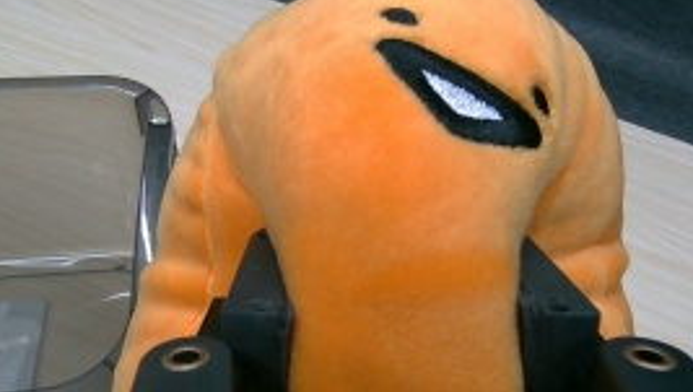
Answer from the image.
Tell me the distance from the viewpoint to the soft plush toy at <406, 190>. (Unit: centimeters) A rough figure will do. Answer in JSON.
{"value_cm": 7}
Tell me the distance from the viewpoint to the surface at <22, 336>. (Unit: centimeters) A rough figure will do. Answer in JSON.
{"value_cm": 32}
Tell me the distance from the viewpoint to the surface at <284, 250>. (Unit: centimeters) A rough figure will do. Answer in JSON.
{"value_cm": 8}
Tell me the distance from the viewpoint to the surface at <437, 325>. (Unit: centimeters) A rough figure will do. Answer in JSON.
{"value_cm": 7}
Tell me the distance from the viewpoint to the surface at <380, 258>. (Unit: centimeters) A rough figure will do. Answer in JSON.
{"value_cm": 7}
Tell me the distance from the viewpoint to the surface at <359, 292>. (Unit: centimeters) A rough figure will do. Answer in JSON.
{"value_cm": 7}
